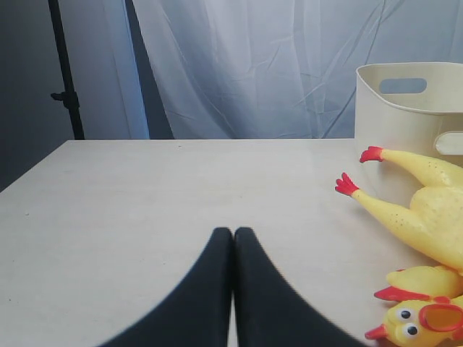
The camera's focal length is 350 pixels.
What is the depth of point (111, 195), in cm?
54.1
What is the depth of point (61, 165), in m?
0.642
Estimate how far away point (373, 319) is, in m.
0.325
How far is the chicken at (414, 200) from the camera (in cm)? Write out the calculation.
Physical size ≈ 8.7 cm
Edge pixels: (395, 235), (438, 159)
Apparent size = √((438 - 395)² + (235 - 159)²) = 87 px
Distance = focal length × physical size / apparent size = 350 × 8.7 / 87 = 35.0 cm
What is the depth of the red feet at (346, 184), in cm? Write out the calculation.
Physical size ≈ 2.2 cm
Edge pixels: (338, 192), (351, 180)
Apparent size = √((351 - 338)² + (192 - 180)²) = 18 px
Distance = focal length × physical size / apparent size = 350 × 2.2 / 18 = 42.8 cm
